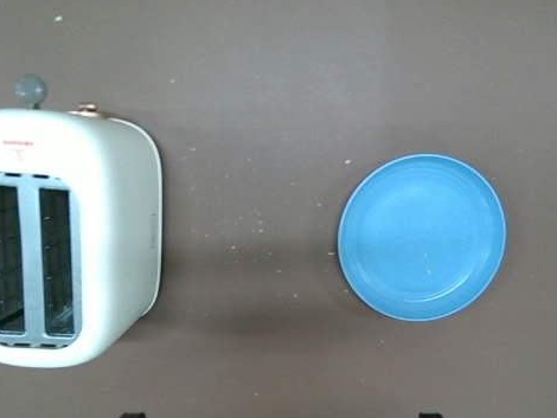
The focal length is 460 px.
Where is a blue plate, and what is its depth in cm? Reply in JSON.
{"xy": [421, 231], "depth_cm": 55.1}
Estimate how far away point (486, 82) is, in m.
0.525
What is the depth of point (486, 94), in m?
0.528
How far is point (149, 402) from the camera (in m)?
0.585
